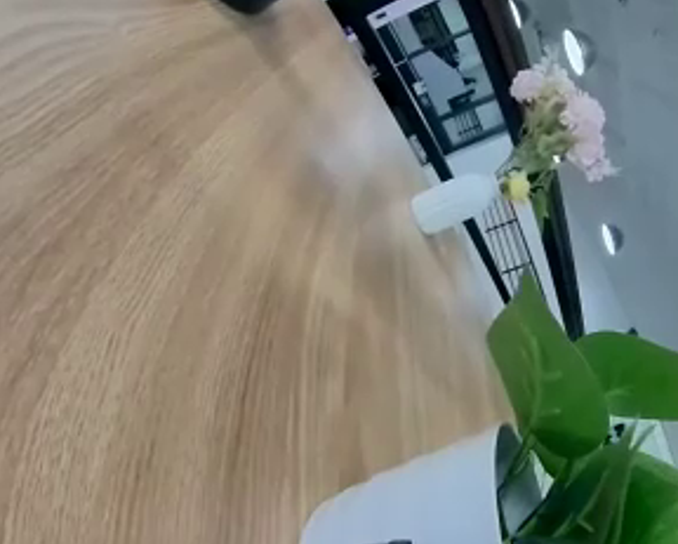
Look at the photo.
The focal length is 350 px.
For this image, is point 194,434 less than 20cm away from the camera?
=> Yes.
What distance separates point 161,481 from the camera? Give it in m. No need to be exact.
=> Looks like 0.11m.
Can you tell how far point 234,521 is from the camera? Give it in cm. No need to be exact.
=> It's about 12cm away.
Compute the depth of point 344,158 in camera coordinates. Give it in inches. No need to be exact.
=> Maybe 14in.
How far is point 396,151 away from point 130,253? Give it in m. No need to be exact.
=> Roughly 0.48m.
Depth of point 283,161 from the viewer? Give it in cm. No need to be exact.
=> The depth is 27cm.
